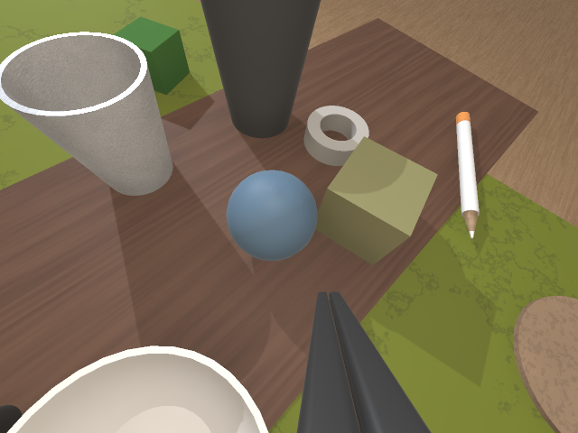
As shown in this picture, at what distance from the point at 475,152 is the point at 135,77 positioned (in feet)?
0.961

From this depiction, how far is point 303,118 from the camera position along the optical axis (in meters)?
0.247

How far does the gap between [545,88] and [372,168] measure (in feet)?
8.495

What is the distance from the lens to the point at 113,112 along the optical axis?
0.124m

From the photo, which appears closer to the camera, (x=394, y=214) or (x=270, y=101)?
(x=394, y=214)

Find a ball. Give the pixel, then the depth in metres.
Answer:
(272,215), 0.134 metres

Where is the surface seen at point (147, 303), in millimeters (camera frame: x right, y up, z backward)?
(-87, -54, -157)

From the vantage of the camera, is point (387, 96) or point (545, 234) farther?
point (387, 96)

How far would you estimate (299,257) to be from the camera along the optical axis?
181mm

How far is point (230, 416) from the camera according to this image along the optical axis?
123 mm

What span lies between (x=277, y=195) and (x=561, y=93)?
8.870 feet

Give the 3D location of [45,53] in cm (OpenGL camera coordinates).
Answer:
(-13.3, 8.9, -14.0)

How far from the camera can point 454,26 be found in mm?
2128

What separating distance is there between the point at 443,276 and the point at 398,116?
165mm

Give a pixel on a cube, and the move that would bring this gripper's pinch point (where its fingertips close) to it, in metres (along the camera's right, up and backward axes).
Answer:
[374,201], offset (0.034, 0.042, -0.047)

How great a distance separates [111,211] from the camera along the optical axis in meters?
0.183

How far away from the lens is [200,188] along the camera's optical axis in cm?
19.9

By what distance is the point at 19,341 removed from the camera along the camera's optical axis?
141 mm

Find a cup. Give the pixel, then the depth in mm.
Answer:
[88,80], 160 mm

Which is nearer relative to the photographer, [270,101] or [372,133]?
[270,101]

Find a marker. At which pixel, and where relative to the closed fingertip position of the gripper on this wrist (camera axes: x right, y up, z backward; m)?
[467,172], offset (0.139, 0.071, -0.122)
